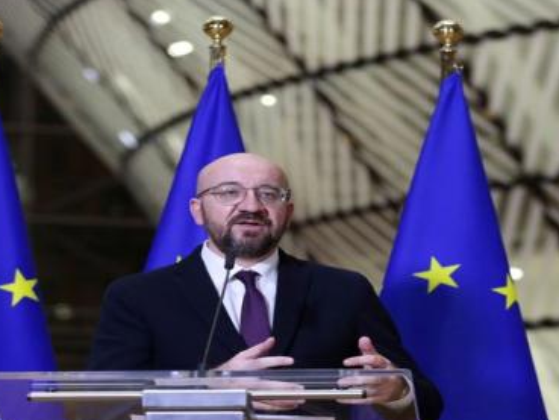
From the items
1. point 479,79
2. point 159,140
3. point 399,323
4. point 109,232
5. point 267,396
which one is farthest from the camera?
point 109,232

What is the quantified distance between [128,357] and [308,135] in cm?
597

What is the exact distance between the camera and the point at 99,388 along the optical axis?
3748 millimetres

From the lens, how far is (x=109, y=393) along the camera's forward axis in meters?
3.72

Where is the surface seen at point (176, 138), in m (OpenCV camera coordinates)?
(-0.63, -0.44, 11.77)

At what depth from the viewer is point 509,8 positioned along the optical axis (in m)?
9.47

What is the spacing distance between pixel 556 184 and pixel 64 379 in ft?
21.5

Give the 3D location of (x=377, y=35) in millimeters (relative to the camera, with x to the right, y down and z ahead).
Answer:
(511, -904, 10020)

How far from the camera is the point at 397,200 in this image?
1069 centimetres

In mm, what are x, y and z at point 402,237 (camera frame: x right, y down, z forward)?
(418, 93, 6580)

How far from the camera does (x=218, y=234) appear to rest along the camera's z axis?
4.71 meters

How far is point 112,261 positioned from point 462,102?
15653 mm

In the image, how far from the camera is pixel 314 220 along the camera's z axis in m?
11.2

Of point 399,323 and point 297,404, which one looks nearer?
point 297,404

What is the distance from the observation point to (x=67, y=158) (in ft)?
74.3

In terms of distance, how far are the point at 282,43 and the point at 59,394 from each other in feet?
22.3

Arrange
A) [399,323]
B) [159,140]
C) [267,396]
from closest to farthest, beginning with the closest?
1. [267,396]
2. [399,323]
3. [159,140]

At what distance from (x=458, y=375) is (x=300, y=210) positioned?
4.90 meters

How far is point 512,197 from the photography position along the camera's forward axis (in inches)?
403

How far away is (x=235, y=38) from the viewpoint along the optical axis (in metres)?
10.5

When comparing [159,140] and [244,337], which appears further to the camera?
[159,140]

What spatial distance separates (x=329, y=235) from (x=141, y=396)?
24.6 feet
